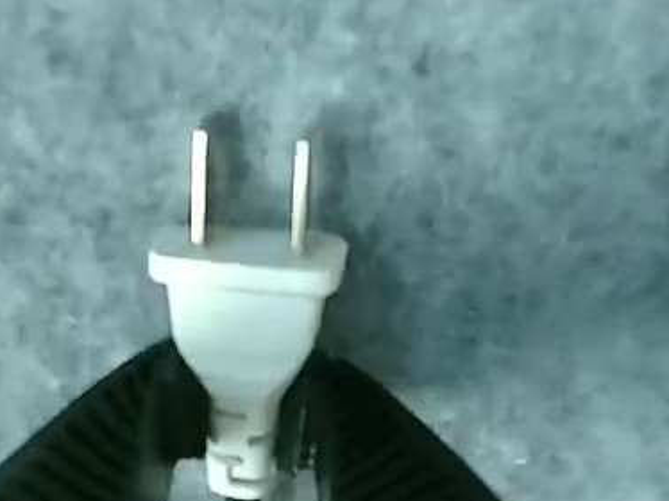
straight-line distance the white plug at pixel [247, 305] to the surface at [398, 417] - 2.4cm
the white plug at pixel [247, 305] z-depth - 10.6cm
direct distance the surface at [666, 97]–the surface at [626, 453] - 5.6cm
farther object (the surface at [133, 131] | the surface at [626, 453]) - the surface at [626, 453]
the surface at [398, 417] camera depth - 10.7cm
